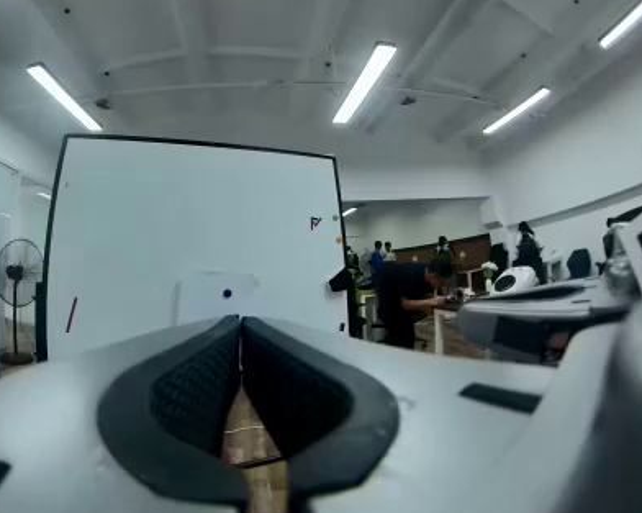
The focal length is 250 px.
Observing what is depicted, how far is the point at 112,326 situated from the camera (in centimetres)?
67.6

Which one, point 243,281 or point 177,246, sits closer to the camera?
point 177,246

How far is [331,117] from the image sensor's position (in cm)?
443.3

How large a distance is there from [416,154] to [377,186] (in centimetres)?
128.2

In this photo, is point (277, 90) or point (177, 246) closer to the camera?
point (177, 246)

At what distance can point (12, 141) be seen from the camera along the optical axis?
141.8 centimetres

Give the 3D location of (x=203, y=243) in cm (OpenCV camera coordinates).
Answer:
(-43.4, -3.7, 86.3)

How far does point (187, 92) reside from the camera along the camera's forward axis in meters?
2.91

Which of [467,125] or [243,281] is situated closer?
[243,281]

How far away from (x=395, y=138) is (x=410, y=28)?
2724mm

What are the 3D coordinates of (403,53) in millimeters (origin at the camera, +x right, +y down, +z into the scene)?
(1380, -2720, 2858)

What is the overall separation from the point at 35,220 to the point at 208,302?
482.2 cm

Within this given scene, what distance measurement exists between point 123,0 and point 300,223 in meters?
3.06

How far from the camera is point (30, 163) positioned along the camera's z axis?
2019mm

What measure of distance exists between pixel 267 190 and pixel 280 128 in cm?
392.9

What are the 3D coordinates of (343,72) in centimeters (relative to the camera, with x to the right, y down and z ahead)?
(50.0, -268.7, 317.0)

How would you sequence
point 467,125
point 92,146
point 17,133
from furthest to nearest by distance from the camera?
1. point 467,125
2. point 17,133
3. point 92,146

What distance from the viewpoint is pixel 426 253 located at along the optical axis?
245.44 inches

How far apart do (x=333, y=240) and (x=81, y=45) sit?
3.83 meters

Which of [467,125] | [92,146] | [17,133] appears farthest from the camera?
[467,125]

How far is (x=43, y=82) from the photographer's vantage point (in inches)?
38.23

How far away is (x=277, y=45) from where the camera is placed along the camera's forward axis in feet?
8.10

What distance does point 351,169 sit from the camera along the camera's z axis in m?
4.86
